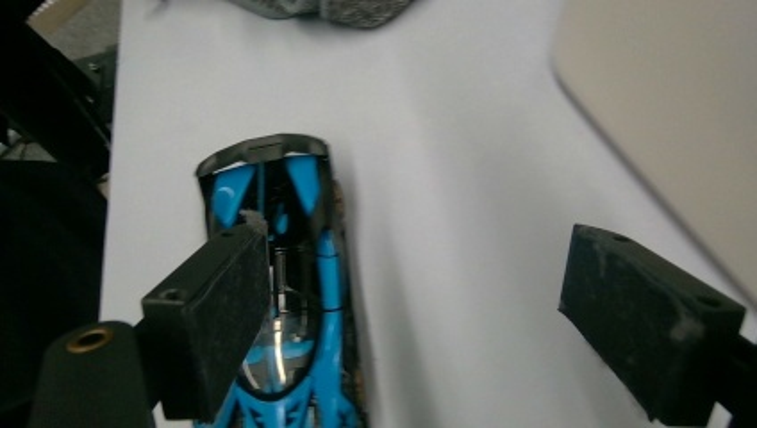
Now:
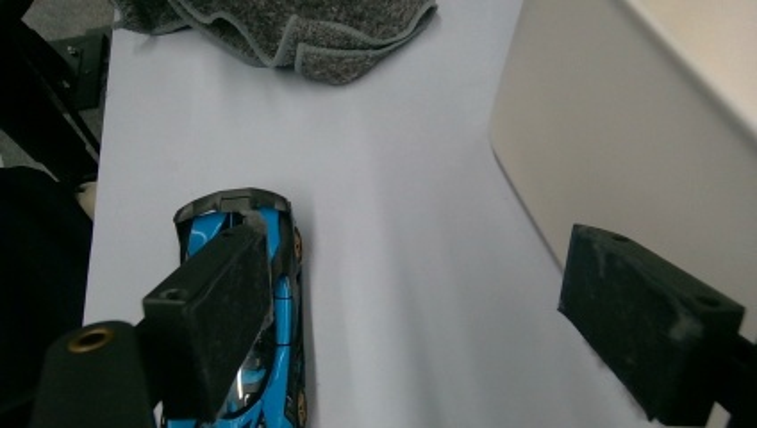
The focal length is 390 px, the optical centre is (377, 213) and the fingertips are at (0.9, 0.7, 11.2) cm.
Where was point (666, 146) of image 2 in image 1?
out of view
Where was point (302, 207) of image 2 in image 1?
[341, 155]
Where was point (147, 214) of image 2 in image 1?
[163, 181]
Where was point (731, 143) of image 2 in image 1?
out of view
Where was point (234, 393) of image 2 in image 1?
[273, 372]
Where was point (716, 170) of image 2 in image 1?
out of view
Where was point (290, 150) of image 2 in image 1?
[321, 100]
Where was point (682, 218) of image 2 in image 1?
out of view
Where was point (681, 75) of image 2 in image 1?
out of view
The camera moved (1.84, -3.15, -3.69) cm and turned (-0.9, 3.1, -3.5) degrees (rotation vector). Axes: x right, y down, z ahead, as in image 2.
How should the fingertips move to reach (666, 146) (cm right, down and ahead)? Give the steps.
Same point in image 1: out of view, so can't triangulate
Estimated depth ≈ 13.1 cm
Right of the camera = (x - centre x) * depth / focal length = (666 - 377) * 13.1 / 390 = 9.7 cm
Down from the camera = (y - centre y) * depth / focal length = (146 - 213) * 13.1 / 390 = -2.3 cm
Offset = (right, down, depth) - fingertips = (9.7, -2.3, 13.1) - (0.9, 0.7, 11.2) = (8.8, -3.0, 1.9) cm
Between the fingers? no
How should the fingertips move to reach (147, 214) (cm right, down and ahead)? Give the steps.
Same point in image 1: (163, 181)
Lens distortion: small
With the camera's turn undone = (163, 181) rotated by (0.9, -3.1, 3.5) degrees = (137, 160)
Disparity in y = 160 - 214 = -54 px
Pixels from centre = 160 - 213 = -53 px
Depth = (focal length * move down - pixels from centre * move ahead) / disparity = (390 * (-3.15) - (-53) * (-3.69)) / (-54) = (-1228.5 - 195.57) / (-54) = -1424.07 / (-54) = 26.4 cm
Right of the camera ≈ -15.7 cm
Down from the camera ≈ 0.1 cm
Offset = (right, down, depth) - fingertips = (-15.7, 0.1, 26.4) - (0.9, 0.7, 11.2) = (-16.6, -0.6, 15.2) cm
Between the fingers? no
